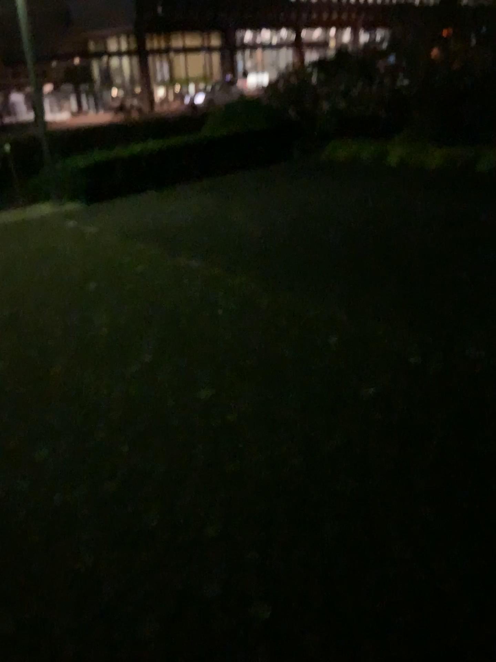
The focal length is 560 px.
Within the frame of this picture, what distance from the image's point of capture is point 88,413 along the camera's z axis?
3.05m

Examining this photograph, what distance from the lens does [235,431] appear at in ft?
9.24

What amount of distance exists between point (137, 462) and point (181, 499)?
35 centimetres

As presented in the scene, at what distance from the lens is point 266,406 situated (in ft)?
9.86

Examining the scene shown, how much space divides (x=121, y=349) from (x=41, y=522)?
1.53 m

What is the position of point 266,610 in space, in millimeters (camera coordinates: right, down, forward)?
(65, 972, 1903)

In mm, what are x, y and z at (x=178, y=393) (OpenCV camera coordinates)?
(-390, 394, 3184)

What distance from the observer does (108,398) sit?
318 centimetres

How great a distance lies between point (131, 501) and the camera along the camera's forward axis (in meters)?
2.42

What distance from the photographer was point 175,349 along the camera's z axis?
3678 millimetres

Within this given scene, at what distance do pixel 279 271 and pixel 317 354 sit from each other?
156 cm

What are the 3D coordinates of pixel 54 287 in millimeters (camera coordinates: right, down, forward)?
(-1711, -326, 4977)

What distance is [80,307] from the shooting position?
14.6 feet

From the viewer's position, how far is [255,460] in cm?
261

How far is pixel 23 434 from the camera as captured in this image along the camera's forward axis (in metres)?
2.92
